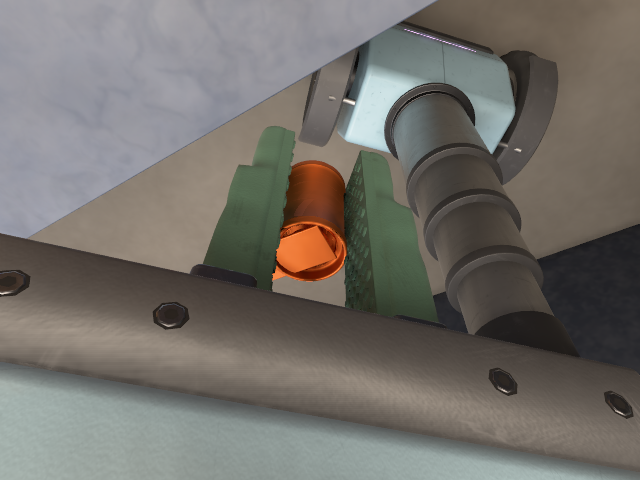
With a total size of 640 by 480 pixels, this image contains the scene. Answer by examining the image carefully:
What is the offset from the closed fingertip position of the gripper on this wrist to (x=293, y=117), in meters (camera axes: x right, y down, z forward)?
(-0.082, -0.353, 1.188)

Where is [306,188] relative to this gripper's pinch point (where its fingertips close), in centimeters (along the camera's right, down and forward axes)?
(-0.4, 1.0, -1.4)

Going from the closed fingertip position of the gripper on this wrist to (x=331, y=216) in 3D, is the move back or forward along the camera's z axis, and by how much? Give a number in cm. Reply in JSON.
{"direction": "back", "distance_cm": 2.2}

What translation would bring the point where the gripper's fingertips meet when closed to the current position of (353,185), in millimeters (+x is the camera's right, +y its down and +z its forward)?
(11, 8, -7)

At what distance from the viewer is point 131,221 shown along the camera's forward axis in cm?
160.5

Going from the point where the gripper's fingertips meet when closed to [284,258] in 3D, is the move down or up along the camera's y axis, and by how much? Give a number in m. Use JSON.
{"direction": "down", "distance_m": 0.032}

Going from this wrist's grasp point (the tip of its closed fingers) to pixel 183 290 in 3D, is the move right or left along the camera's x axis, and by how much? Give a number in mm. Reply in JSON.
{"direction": "left", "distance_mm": 20}

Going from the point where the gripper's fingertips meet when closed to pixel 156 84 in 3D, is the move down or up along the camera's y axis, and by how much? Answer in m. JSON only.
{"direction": "up", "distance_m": 0.129}

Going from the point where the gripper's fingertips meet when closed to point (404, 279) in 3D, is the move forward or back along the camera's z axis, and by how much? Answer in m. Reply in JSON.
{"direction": "back", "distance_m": 0.052}

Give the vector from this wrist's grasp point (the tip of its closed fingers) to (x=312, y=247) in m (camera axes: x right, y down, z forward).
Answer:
(-0.002, 0.028, -0.021)

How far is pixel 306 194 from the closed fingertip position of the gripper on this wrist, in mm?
21

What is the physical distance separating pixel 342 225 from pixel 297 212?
0.050 ft

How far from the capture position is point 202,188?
150.8 cm

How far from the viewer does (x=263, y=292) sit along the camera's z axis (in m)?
0.067

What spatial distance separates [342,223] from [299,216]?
0.016m

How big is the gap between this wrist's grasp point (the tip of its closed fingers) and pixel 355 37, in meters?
0.299

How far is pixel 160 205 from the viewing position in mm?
1557

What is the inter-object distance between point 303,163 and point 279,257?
0.036 meters

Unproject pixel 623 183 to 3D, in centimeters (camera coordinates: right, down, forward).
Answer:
(102.2, -19.0, 145.6)

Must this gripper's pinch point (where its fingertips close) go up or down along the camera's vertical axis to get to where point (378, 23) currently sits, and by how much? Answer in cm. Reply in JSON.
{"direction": "up", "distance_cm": 17.0}
